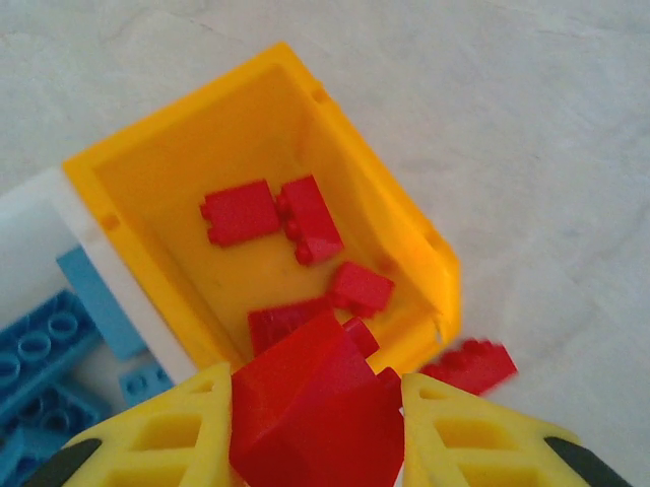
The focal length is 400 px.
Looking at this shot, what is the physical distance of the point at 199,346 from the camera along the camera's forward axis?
0.161 m

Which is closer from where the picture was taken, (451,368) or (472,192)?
(451,368)

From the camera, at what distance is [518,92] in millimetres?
300

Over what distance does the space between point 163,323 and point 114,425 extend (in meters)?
0.100

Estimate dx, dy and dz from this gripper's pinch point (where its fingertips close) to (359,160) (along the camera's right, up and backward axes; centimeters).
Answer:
(1.8, 7.5, -9.7)

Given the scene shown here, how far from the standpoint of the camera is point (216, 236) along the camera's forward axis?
230mm

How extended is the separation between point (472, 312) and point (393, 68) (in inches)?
7.16

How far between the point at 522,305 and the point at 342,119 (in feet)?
0.589

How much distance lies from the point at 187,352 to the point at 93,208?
2.83 inches

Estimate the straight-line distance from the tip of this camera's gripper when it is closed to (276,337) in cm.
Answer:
12.8

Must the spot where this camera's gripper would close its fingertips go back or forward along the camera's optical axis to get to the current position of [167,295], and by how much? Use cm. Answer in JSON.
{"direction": "forward", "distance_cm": 7.0}

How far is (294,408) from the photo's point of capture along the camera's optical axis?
74mm

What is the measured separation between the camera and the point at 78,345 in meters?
0.201

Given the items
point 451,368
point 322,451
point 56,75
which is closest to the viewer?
point 322,451

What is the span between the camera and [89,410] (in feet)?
0.653

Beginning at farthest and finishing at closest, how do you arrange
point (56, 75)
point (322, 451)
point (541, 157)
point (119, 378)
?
point (541, 157) > point (56, 75) > point (119, 378) > point (322, 451)

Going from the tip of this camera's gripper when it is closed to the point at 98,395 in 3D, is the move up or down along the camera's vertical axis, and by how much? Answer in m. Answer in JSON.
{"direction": "down", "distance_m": 0.046}

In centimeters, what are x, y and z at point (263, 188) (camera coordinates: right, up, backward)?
(-3.3, 3.4, -23.7)

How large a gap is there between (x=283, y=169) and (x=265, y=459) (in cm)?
20.7

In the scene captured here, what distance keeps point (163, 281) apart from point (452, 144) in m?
0.218

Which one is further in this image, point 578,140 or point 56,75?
point 578,140

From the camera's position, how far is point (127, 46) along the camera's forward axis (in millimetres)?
265

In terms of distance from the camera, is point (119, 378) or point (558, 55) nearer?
point (119, 378)

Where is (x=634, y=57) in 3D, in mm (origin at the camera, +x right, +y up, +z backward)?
(256, 153, -322)

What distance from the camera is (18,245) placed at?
0.180 m

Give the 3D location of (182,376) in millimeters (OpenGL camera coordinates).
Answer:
(-55, -53, -159)

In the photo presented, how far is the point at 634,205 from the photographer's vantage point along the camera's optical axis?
295 mm
